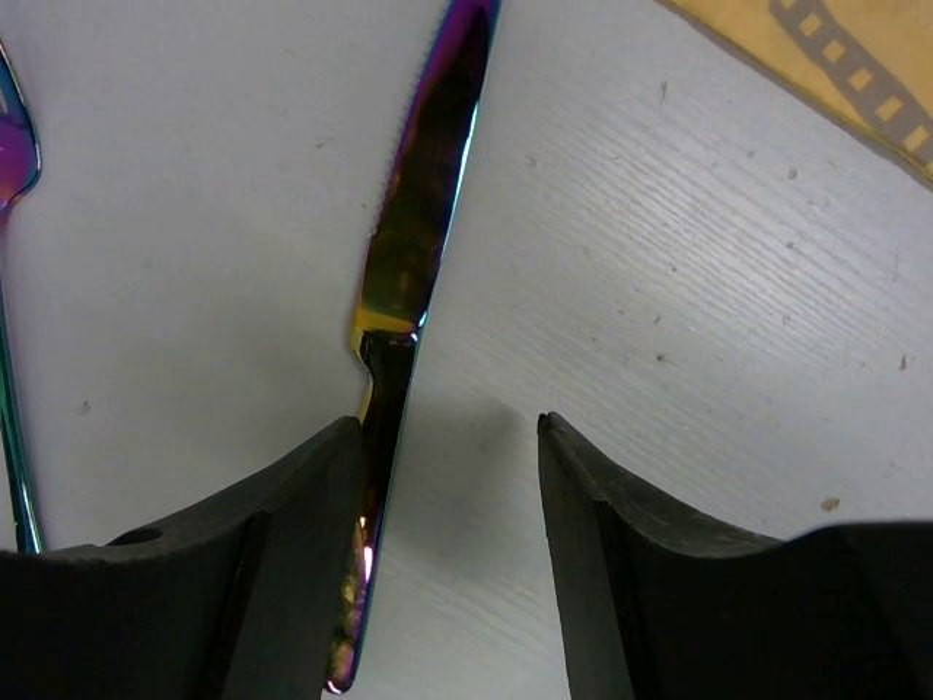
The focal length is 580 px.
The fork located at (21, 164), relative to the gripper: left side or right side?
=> left
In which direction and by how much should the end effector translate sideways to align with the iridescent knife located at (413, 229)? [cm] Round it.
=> left by 1
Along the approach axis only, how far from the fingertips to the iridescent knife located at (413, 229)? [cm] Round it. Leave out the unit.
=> 4
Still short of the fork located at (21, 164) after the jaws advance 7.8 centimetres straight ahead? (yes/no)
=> no
